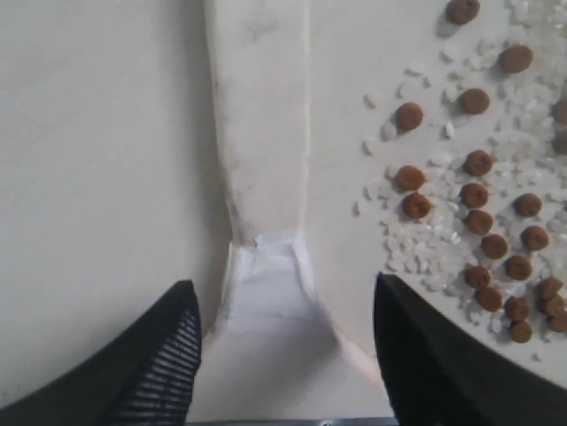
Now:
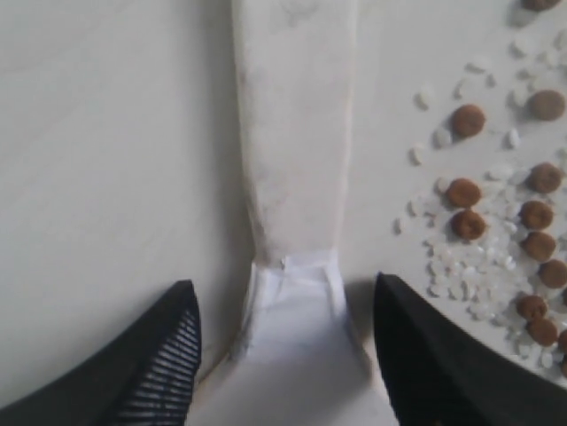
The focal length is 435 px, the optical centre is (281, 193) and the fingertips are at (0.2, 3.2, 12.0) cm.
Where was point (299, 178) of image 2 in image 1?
[267, 167]
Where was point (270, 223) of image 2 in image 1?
[244, 206]
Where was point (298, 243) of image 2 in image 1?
[268, 223]
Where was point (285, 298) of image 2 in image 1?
[258, 272]
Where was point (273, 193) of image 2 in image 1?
[245, 180]
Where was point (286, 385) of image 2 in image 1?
[264, 353]
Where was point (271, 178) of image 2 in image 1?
[243, 167]
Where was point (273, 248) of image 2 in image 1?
[247, 228]
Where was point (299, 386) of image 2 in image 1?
[276, 354]
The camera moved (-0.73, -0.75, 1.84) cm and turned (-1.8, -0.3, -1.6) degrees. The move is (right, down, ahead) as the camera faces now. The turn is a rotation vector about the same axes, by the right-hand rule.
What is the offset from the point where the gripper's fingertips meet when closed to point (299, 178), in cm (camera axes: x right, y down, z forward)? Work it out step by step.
In image 1: (267, 167)
Lens distortion: small
With the camera's turn undone = (267, 167) rotated by (1.8, 0.3, 1.6) degrees = (270, 153)
Shift in x = 270 - 299 = -29 px
Pixels from centre = 270 - 281 = -11 px
Depth = (focal length * move right - pixels from centre * move ahead) / shift = (435 * (-0.73) - (-11) * 1.84) / (-29) = (-317.55 - (-20.24)) / (-29) = -297.31 / (-29) = 10.3 cm
Right of the camera = (x - centre x) * depth / focal length = (299 - 281) * 10.3 / 435 = 0.4 cm
Down from the camera = (y - centre y) * depth / focal length = (178 - 193) * 10.3 / 435 = -0.4 cm
Offset = (right, down, depth) - fingertips = (0.4, -0.4, 10.3) - (0.2, 3.2, 12.0) = (0.2, -3.6, -1.7) cm
Would closing now pinch that exact spot? no
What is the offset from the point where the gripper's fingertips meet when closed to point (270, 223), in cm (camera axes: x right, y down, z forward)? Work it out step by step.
In image 1: (244, 206)
Lens distortion: small
With the camera's turn undone = (244, 206) rotated by (1.8, 0.3, 1.6) degrees = (246, 191)
Shift in y = 191 - 223 = -32 px
Pixels from centre = 191 - 193 = -2 px
Depth = (focal length * move down - pixels from centre * move ahead) / shift = (435 * (-0.75) - (-2) * 1.84) / (-32) = (-326.25 - (-3.68)) / (-32) = -322.57 / (-32) = 10.1 cm
Right of the camera = (x - centre x) * depth / focal length = (270 - 281) * 10.1 / 435 = -0.3 cm
Down from the camera = (y - centre y) * depth / focal length = (223 - 193) * 10.1 / 435 = 0.7 cm
Offset = (right, down, depth) - fingertips = (-0.3, 0.7, 10.1) - (0.2, 3.2, 12.0) = (-0.5, -2.5, -1.9) cm
Would closing now pinch that exact spot? no
